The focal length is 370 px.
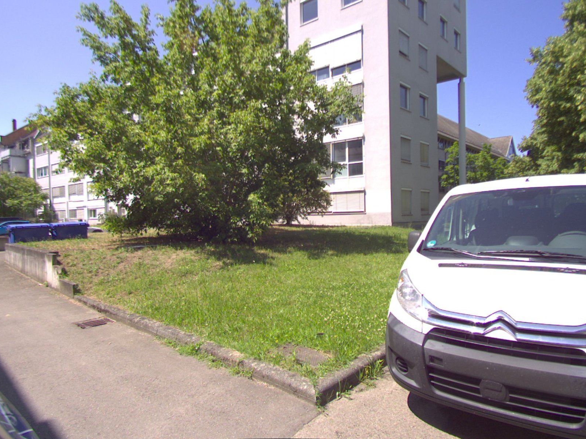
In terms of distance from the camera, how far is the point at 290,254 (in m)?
9.83

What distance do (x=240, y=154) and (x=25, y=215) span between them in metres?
47.1

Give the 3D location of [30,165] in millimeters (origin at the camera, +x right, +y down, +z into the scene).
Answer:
(-38678, -7783, 53033)

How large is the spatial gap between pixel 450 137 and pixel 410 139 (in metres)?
36.6

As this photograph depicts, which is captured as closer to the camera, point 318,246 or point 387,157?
point 318,246

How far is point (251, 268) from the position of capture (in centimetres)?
840

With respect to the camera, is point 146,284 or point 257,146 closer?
point 146,284

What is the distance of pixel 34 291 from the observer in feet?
29.7

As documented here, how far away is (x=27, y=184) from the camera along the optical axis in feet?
158

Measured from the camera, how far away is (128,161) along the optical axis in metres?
9.44

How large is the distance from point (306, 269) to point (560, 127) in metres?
15.2

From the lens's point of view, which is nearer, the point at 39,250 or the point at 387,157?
the point at 39,250

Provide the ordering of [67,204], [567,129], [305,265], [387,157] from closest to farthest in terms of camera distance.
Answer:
1. [305,265]
2. [567,129]
3. [387,157]
4. [67,204]

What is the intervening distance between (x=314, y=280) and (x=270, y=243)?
13.9 feet

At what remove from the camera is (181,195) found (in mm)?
9530

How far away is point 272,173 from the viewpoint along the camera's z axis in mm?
10263

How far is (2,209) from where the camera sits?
149 feet

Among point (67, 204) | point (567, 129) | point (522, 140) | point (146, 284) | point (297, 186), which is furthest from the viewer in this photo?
point (67, 204)

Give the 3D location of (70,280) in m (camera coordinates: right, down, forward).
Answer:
(-4.95, 1.31, 8.01)

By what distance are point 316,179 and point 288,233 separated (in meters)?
8.17

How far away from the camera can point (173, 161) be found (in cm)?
832

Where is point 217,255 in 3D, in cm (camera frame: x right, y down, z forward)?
(-200, 91, 959)

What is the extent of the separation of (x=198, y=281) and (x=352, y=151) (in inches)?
758
